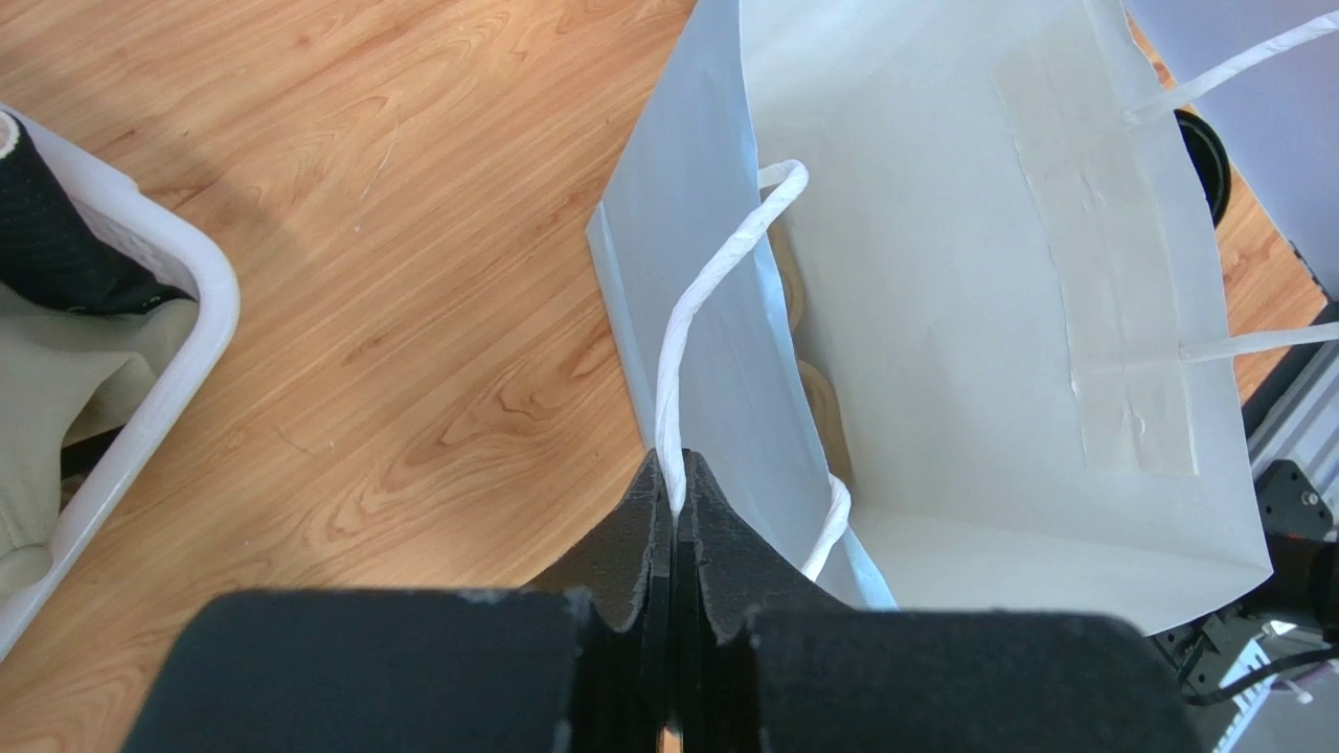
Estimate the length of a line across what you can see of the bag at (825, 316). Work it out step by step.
Actual size ~ 27.4 cm
Edges: (610, 316), (1225, 316)
Apparent size = 1225 - 610 = 615 px
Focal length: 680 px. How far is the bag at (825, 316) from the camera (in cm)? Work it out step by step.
Distance from the camera = focal length * actual size / apparent size = 680 * 27.4 / 615 = 30.3 cm
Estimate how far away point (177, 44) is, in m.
0.373
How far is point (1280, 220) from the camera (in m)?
0.606
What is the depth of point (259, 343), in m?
0.370
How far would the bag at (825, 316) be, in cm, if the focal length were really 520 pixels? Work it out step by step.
Distance from the camera = focal length * actual size / apparent size = 520 * 27.4 / 615 = 23.2 cm
